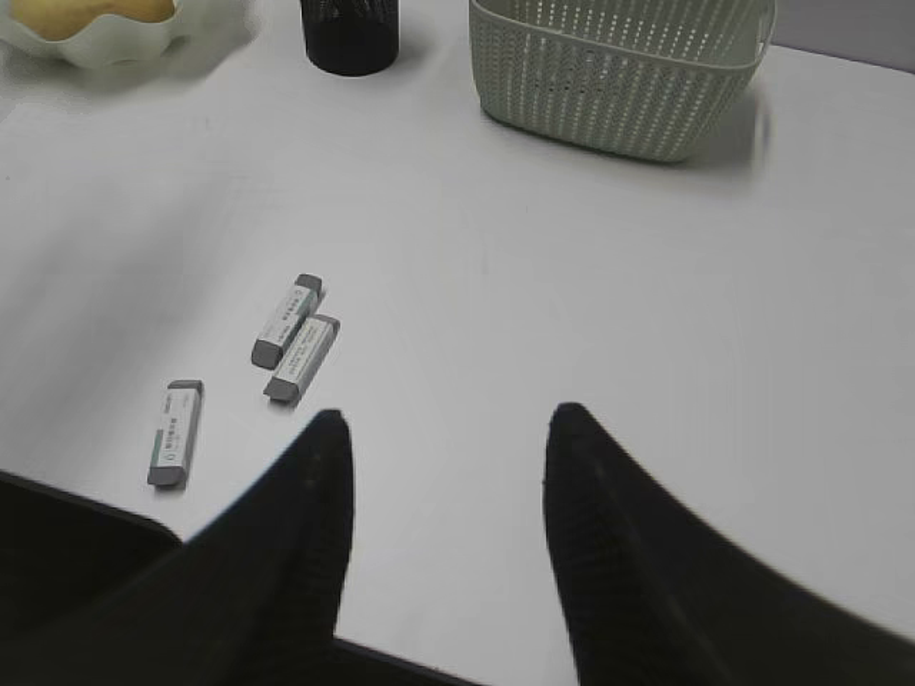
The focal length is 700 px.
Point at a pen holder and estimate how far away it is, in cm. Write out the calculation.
Pixel: (346, 32)
Edges: (305, 38), (398, 38)
Size in pixels = 398 - 305 = 93 px
Physical size: about 7.1 cm
Depth = focal length * physical size / size in pixels = 700 * 7.1 / 93 = 53.4 cm
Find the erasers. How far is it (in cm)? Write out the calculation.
Pixel: (288, 319)
Edges: (258, 366), (316, 277)
Size in pixels = sqrt((316 - 258)^2 + (366 - 277)^2) = 106 px
Physical size: about 6.2 cm
Depth = focal length * physical size / size in pixels = 700 * 6.2 / 106 = 40.9 cm
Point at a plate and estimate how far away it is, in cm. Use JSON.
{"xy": [100, 43], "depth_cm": 50.1}
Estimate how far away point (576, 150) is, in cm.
49.9
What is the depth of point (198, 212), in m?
0.445
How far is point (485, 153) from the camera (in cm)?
49.3
